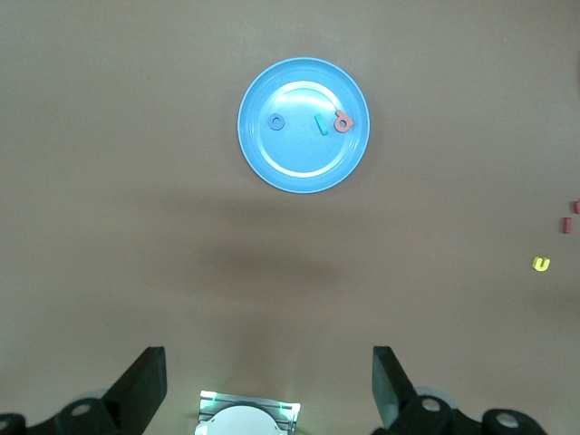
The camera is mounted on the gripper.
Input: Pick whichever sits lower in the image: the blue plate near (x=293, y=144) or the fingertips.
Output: The fingertips
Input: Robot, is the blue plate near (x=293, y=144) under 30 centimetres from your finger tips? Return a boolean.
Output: False
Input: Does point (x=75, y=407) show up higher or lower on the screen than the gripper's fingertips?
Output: Lower
